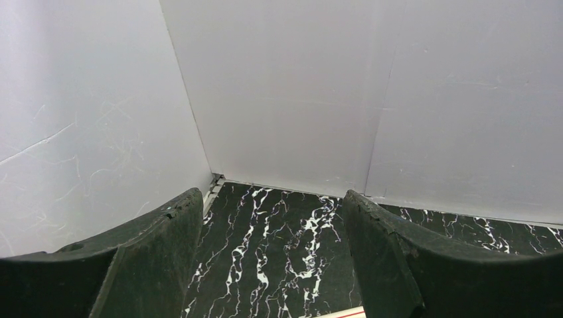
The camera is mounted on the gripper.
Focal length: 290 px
viewer distance to the spot at pixel <71, 46>:
14.4 inches
camera range gap the spot at pixel <508, 150> over the spot at pixel <522, 28>:
4.5 inches
the spot at pixel <309, 23> distance from viewpoint:
18.4 inches
dist the spot at pixel <386, 139> to the spot at pixel <508, 150>:
8.3 inches
the spot at pixel <360, 58> distance from viewpoint:
18.9 inches
the spot at pixel <120, 304> distance from the spot at pixel <360, 58>:
19.4 inches
measured distance the spot at pixel <71, 46> to the spot at pixel <309, 23>:
13.6 inches
